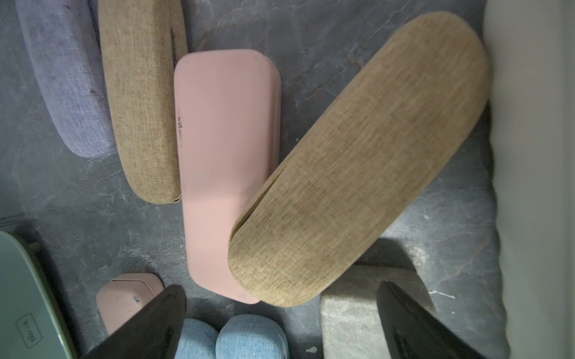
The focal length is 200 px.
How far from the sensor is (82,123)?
0.510 feet

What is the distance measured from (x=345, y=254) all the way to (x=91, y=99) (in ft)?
0.667

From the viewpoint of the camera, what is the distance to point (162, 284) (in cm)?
22.1

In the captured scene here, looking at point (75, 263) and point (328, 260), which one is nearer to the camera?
point (328, 260)

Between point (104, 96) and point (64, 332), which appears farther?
point (64, 332)

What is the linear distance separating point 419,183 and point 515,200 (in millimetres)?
40

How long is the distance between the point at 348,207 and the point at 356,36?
3.89 inches

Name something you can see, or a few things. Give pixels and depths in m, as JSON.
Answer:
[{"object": "slanted tan case", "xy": [358, 161], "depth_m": 0.089}]

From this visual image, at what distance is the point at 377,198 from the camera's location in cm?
9.4

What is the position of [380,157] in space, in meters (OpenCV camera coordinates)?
(0.043, -0.009, 0.089)

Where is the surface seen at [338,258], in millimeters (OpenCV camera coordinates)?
(29, 38, 102)

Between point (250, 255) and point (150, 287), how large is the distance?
172 millimetres

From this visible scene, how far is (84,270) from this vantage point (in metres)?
0.260

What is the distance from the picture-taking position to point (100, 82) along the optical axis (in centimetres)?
15.2

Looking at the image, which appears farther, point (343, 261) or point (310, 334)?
point (310, 334)

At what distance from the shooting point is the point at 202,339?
0.595 feet

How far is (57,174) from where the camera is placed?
0.772 feet

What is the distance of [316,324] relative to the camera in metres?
0.173
